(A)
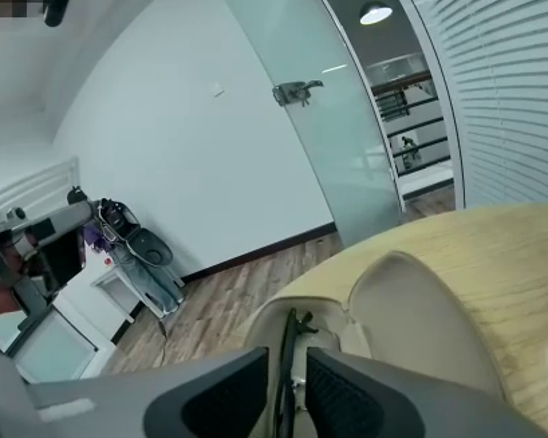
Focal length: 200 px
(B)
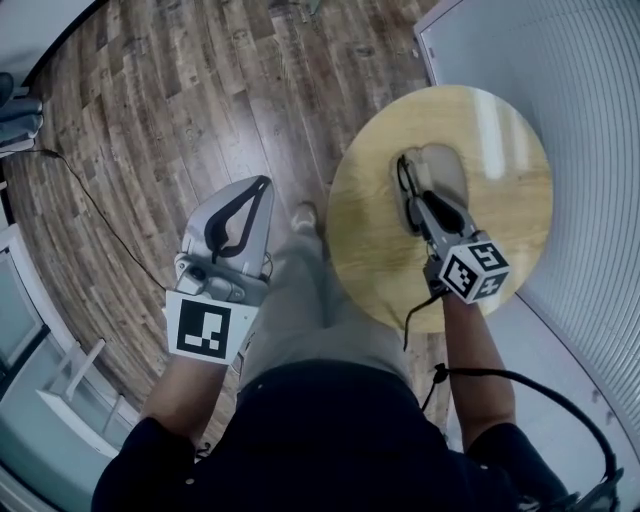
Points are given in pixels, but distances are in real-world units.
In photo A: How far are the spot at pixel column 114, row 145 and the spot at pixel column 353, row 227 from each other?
~2.25 m
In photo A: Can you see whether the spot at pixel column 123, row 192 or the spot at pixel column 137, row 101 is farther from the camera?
the spot at pixel column 123, row 192
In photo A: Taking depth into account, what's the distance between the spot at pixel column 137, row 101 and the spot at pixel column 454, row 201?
~2.75 m
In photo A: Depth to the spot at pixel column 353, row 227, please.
~0.92 m
